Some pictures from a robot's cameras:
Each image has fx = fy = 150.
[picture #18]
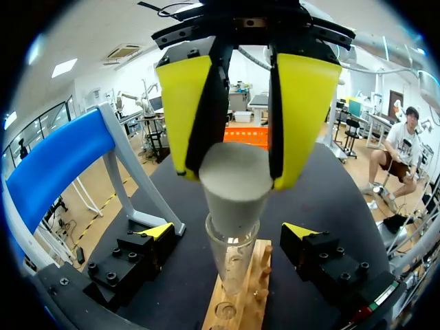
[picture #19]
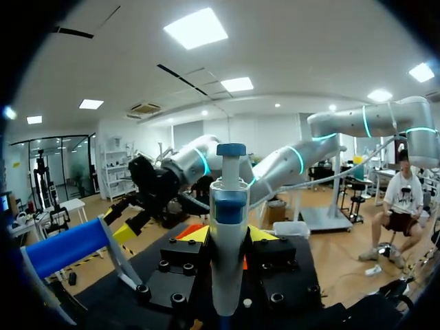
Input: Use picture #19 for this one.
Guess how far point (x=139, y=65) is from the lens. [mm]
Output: Roughly 1464 millimeters
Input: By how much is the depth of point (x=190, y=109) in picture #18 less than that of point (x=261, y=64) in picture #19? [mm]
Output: 1825 millimeters
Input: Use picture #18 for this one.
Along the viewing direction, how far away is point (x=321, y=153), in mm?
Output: Roughly 498 millimeters
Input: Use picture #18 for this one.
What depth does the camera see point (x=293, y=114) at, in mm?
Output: Roughly 60 millimeters
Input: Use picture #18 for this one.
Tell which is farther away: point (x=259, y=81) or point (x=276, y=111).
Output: Point (x=259, y=81)
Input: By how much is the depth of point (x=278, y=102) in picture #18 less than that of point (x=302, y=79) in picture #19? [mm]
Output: 2161 millimeters
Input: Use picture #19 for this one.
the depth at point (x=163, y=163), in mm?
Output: Roughly 318 millimeters
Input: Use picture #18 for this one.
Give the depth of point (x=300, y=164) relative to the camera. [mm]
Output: Roughly 64 millimeters
